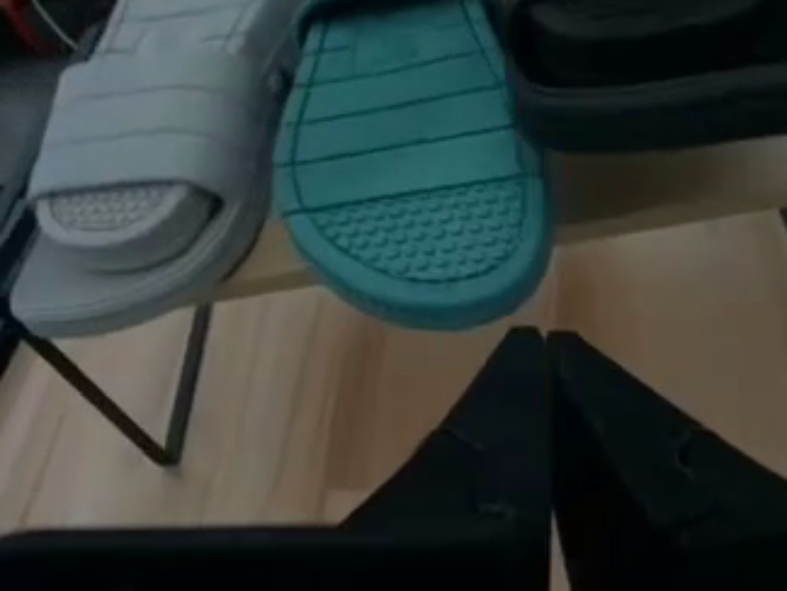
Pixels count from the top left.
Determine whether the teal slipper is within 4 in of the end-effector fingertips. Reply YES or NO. NO
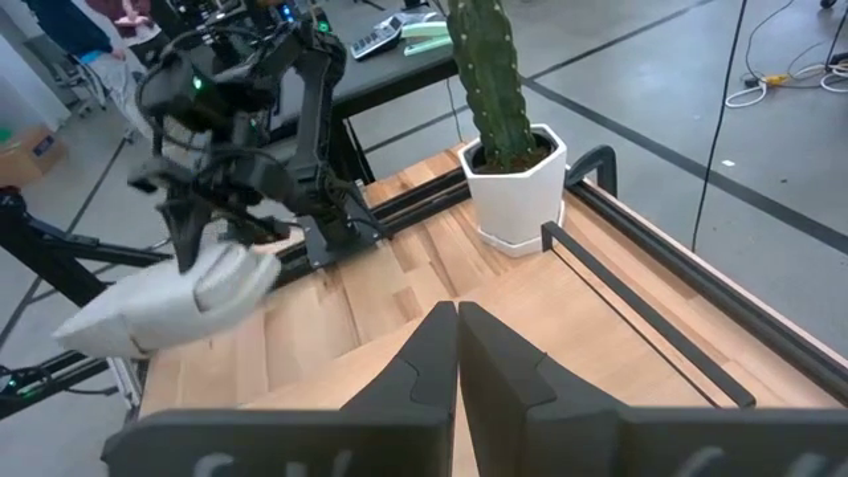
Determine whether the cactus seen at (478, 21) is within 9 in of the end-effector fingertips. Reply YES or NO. NO
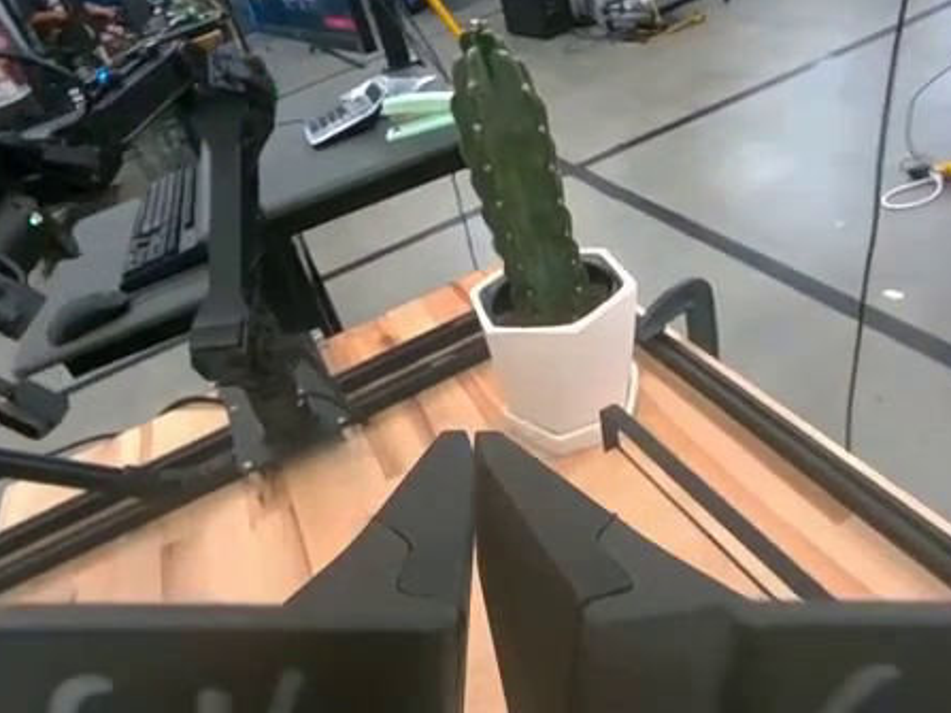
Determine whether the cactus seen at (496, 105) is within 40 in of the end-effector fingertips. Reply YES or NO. YES
